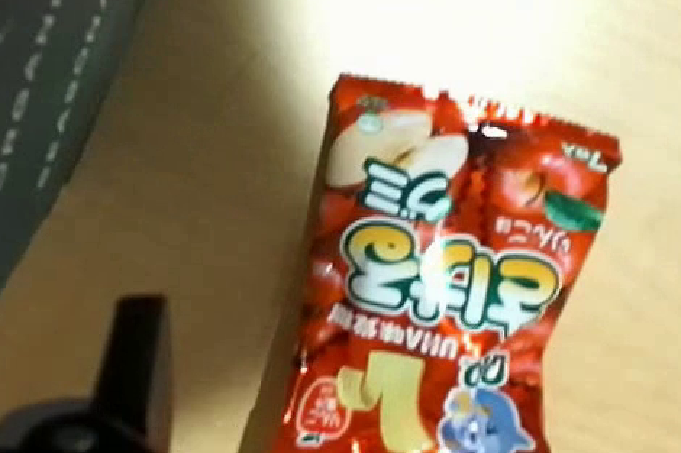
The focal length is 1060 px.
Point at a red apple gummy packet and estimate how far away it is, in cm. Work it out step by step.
Position in the image: (464, 181)
Opposite edges: (307, 280), (552, 325)
Span in pixels = √((552 − 307)² + (325 − 280)²) = 249 px
Real span ≈ 8.8 cm
Depth = focal length × real span ÷ span in pixels = 1060 × 8.8 ÷ 249 = 37.5 cm
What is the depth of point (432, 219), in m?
0.356
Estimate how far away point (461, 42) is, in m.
0.366
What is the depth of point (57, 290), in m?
0.369
